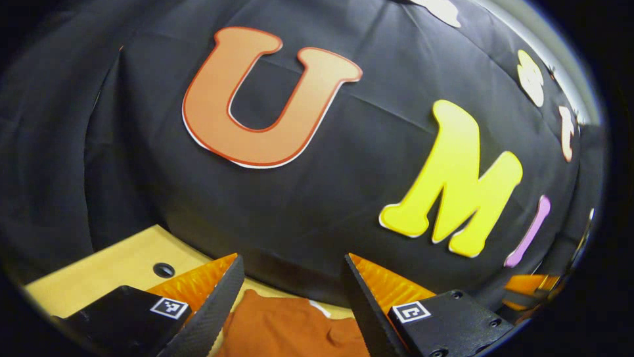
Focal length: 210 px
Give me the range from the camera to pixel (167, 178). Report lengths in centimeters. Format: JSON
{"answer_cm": 33.9}
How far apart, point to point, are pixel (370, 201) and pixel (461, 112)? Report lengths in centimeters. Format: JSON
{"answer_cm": 26.9}
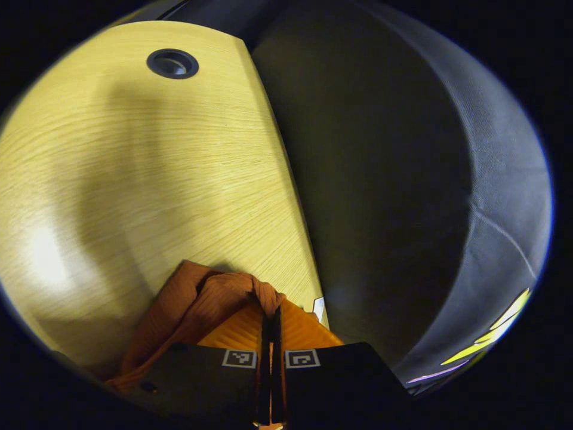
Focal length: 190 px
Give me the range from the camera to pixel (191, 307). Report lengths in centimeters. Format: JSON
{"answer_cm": 9.2}
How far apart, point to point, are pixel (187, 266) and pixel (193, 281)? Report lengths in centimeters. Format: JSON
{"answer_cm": 1.1}
